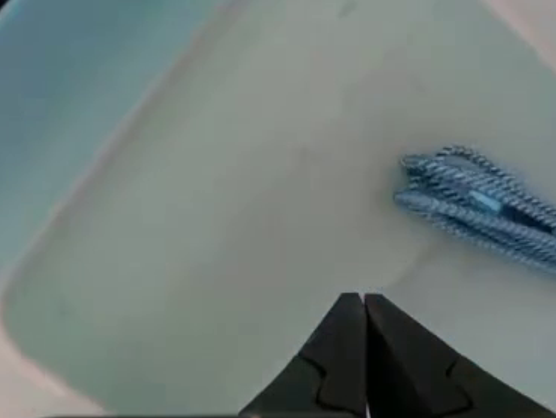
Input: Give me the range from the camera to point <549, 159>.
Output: Approx. 14.4 cm.
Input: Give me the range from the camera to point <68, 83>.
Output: Approx. 13.6 cm.
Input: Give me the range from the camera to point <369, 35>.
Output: Approx. 13.9 cm.
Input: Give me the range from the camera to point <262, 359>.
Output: Approx. 14.4 cm.
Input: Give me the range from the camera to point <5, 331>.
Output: Approx. 13.9 cm.
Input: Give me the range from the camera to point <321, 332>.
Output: Approx. 8.3 cm.
